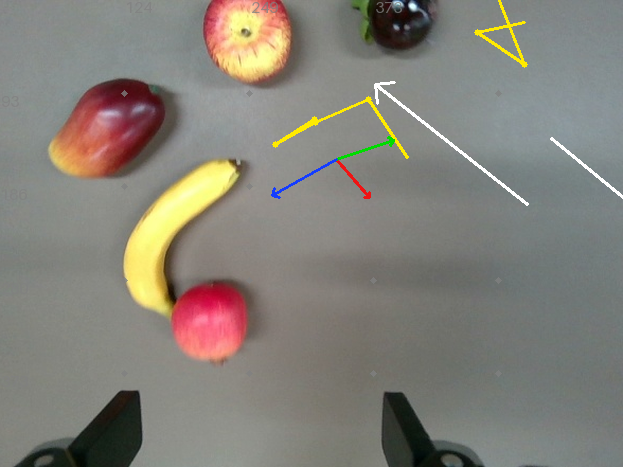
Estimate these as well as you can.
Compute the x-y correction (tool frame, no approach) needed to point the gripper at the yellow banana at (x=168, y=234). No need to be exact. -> 11 centimeters to the left; 6 centimeters up.
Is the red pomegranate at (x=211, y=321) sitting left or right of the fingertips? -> Left.
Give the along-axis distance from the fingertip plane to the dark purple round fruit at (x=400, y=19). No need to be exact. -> About 18 centimeters.
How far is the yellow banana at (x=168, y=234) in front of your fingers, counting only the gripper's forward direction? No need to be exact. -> About 25 centimeters.
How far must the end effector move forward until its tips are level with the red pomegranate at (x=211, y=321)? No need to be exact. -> About 23 centimeters.
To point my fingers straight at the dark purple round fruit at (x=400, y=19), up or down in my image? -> Up.
